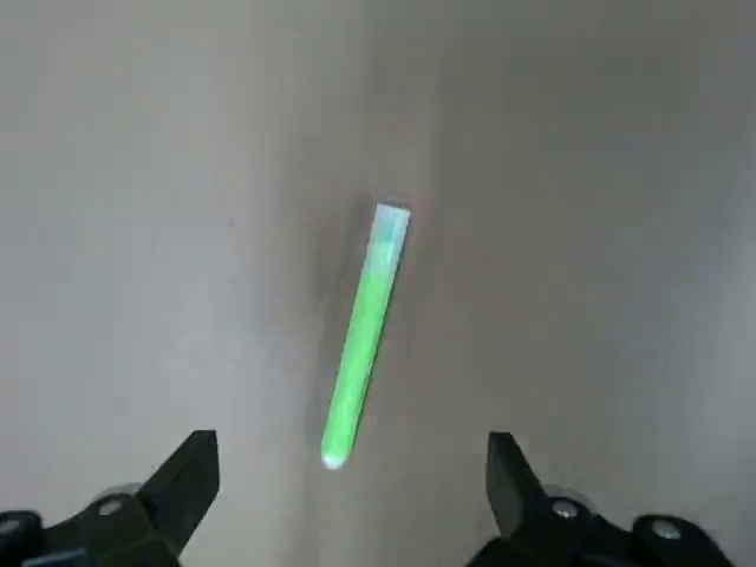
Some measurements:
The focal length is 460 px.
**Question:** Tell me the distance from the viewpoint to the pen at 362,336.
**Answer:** 0.22m.

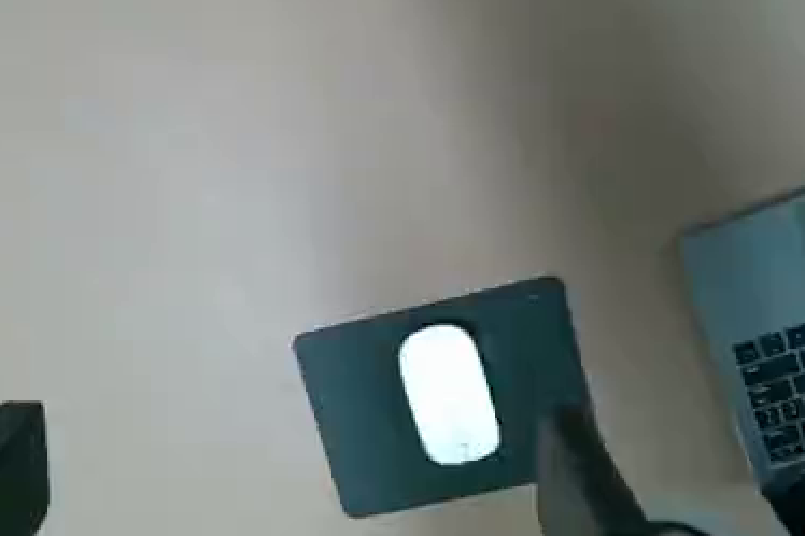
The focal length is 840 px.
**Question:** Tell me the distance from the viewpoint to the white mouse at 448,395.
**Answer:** 0.63m.

